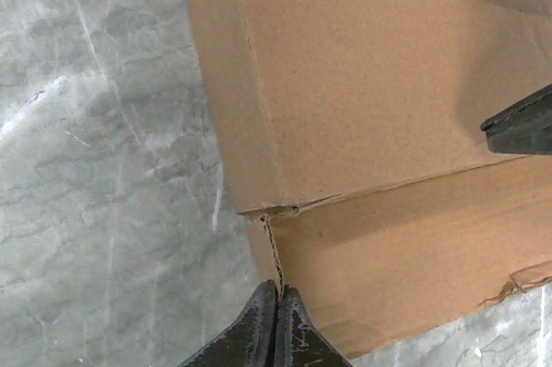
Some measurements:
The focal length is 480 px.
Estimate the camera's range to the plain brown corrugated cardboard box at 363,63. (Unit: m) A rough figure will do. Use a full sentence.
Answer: The plain brown corrugated cardboard box at 363,63 sits 0.13m from the camera.
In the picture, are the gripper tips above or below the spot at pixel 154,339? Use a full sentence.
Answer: In the picture, the gripper tips are above the spot at pixel 154,339.
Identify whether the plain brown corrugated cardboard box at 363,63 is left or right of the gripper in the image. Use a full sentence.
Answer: With respect to the fingers, the plain brown corrugated cardboard box at 363,63 is located on the right.
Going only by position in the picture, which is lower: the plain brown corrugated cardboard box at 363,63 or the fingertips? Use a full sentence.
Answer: In the picture, the fingertips appear lower than the plain brown corrugated cardboard box at 363,63.
